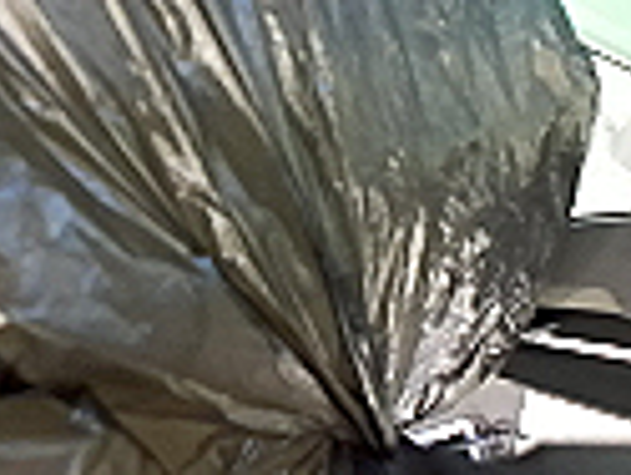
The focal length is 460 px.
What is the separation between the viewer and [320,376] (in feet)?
0.425

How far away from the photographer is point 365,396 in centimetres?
13.2

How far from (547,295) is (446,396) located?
0.083 metres

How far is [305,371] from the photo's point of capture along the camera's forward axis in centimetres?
12.9

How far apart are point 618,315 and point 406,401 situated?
0.387ft

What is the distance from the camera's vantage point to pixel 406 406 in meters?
0.147

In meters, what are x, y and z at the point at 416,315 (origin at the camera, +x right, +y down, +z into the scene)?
(0.031, 0.024, 0.146)

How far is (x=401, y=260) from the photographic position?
0.142 meters

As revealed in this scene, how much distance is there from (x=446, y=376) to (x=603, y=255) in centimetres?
9.9

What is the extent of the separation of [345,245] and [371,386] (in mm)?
41

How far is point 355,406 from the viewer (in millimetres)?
131

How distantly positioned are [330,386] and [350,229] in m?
0.045

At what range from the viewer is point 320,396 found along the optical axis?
0.425 feet

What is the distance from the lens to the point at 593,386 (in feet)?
0.621

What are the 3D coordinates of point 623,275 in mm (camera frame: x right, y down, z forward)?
(128, 16, 201)

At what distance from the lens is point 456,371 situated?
0.539 feet

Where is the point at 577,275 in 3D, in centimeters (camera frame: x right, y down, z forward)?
(11.6, 1.7, 21.2)
